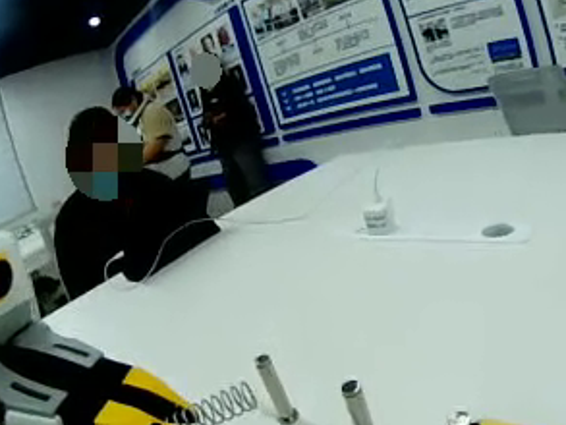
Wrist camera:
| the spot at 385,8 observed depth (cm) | 214 |
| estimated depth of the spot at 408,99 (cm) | 232 |
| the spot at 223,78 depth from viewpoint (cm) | 325 |
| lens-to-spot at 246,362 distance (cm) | 37 |
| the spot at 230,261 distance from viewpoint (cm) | 66 |
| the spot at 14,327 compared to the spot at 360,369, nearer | spot at 14,327 |
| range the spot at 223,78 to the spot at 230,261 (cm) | 289 |
